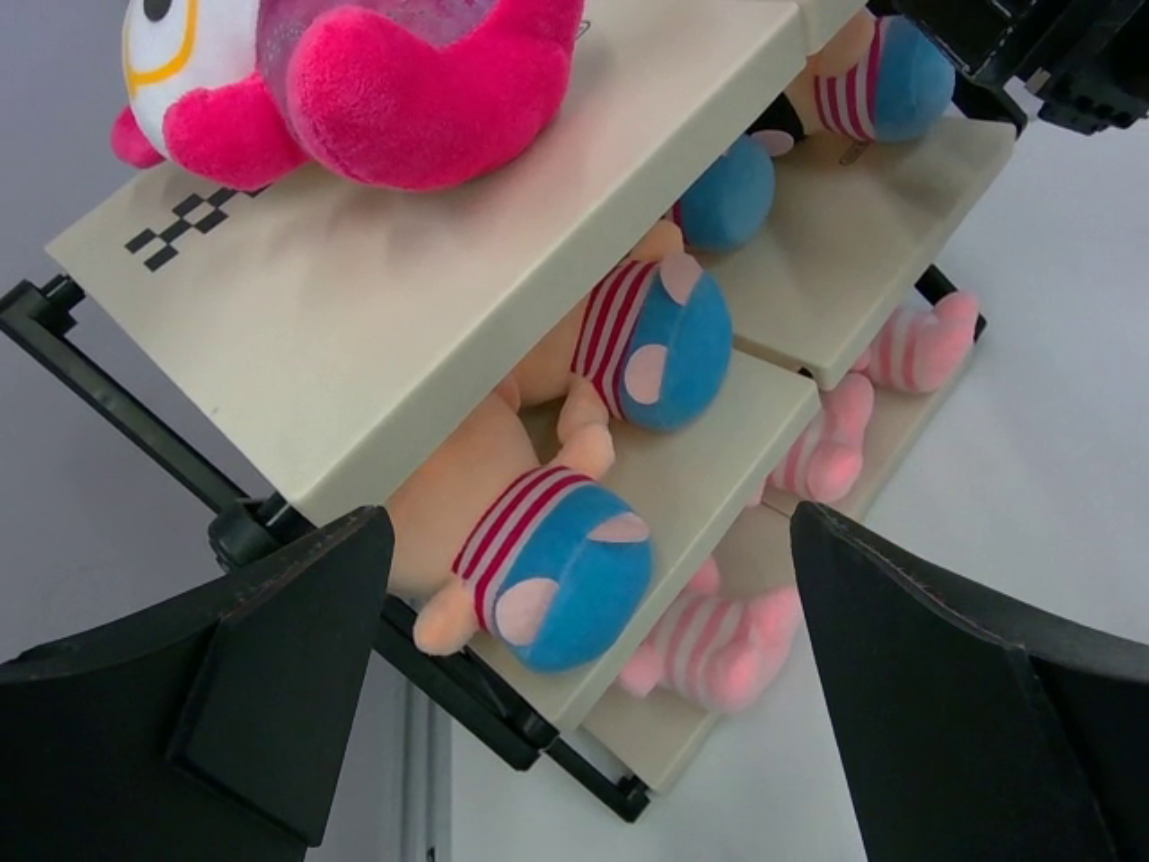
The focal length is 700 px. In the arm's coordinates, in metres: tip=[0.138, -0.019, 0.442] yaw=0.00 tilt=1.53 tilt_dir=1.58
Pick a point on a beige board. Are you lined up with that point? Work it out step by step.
Beige board: at (336, 324)
Spot straight below the gripper: (788, 829)
Offset right in the picture ≈ -0.079 m
Offset up in the picture ≈ 0.080 m
Picture right, in the arm's axes = (cos(yaw), sin(yaw)) = (cos(0.00), sin(0.00)) = (1.000, 0.000)
Picture up, in the arm's axes = (-sin(yaw), cos(yaw)) = (0.000, 1.000)
Move = offset right · picture right + offset up · picture up = -0.079 · (1.000, 0.000) + 0.080 · (0.000, 1.000) = (-0.079, 0.080) m
Target = tip + move = (0.138, -0.019) + (-0.079, 0.080) = (0.059, 0.061) m
Length of the move = √((-0.079)² + 0.080²) = 0.112 m
Lined up (within 0.02 m)? 0.112 ≥ 0.02, so no
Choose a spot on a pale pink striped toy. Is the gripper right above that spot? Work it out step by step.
Pale pink striped toy: at (715, 650)
Spot straight below the gripper: (788, 829)
Offset right in the picture ≈ -0.023 m
Offset up in the picture ≈ 0.091 m
Picture right, in the arm's axes = (cos(yaw), sin(yaw)) = (cos(0.00), sin(0.00)) = (1.000, 0.000)
Picture up, in the arm's axes = (-sin(yaw), cos(yaw)) = (0.000, 1.000)
Move = offset right · picture right + offset up · picture up = -0.023 · (1.000, 0.000) + 0.091 · (0.000, 1.000) = (-0.023, 0.091) m
Target = tip + move = (0.138, -0.019) + (-0.023, 0.091) = (0.115, 0.072) m
Length of the move = √((-0.023)² + 0.091²) = 0.094 m
Lined up (within 0.02 m)? 0.094 ≥ 0.02, so no
